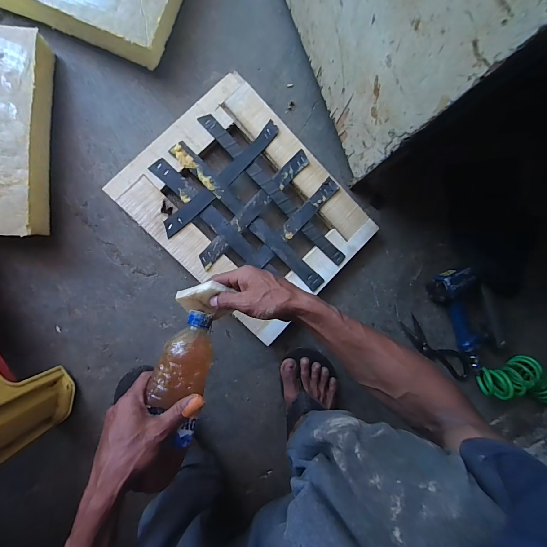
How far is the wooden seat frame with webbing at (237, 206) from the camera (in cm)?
55.5
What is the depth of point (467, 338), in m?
0.604
